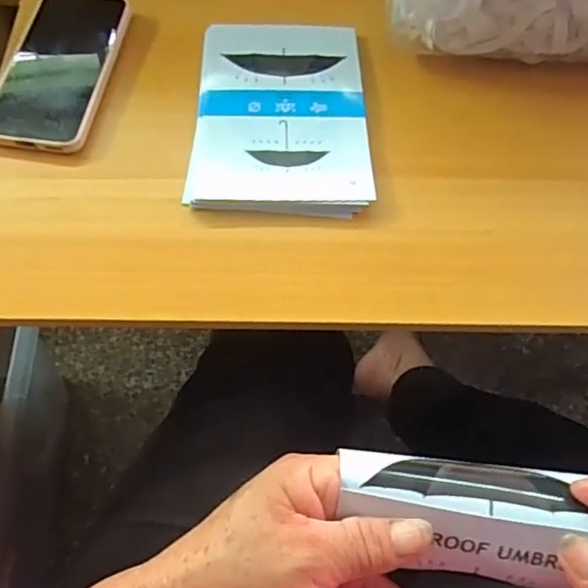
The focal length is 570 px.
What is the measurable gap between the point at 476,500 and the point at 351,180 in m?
0.25

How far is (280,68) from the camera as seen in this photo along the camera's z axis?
45.7 cm

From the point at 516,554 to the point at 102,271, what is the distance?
285mm

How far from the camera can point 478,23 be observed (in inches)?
17.46

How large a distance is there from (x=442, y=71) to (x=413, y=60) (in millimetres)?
29

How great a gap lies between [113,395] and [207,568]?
2.443ft

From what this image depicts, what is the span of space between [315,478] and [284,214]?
0.22m

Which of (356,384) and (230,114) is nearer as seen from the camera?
(230,114)

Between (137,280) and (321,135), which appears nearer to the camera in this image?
(137,280)

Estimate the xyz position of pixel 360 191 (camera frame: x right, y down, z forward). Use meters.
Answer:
(0.047, -0.071, 0.402)

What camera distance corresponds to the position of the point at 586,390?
0.94 m

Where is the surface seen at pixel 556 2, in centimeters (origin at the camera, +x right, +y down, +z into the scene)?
(19.0, -21.1, 42.7)

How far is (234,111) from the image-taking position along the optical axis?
1.424ft

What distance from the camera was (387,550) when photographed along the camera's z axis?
21.6 cm

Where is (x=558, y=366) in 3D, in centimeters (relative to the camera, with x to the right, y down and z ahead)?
(43.5, 11.9, 94.6)

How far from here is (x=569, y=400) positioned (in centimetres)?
92.9

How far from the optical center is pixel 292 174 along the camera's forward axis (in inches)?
16.11

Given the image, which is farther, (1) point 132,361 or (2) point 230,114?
(1) point 132,361

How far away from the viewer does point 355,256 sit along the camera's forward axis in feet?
1.33

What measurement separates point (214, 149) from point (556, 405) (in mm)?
757

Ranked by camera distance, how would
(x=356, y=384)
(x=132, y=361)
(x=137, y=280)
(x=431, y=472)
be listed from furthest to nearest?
(x=132, y=361), (x=356, y=384), (x=137, y=280), (x=431, y=472)

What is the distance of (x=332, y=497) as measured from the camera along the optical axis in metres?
0.22

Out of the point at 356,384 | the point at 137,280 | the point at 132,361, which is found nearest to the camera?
the point at 137,280
